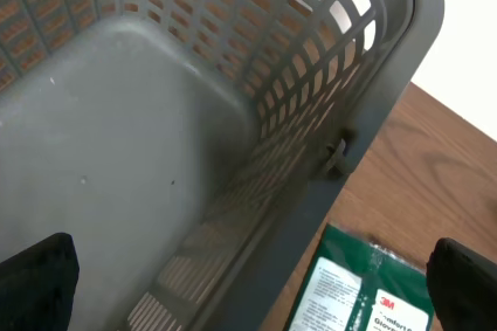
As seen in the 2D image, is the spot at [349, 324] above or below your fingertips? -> below
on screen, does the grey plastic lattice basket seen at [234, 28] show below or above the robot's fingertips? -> above
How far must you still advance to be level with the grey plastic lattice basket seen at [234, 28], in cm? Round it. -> approximately 32 cm
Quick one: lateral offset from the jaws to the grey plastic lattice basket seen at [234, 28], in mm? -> 20 mm to the left
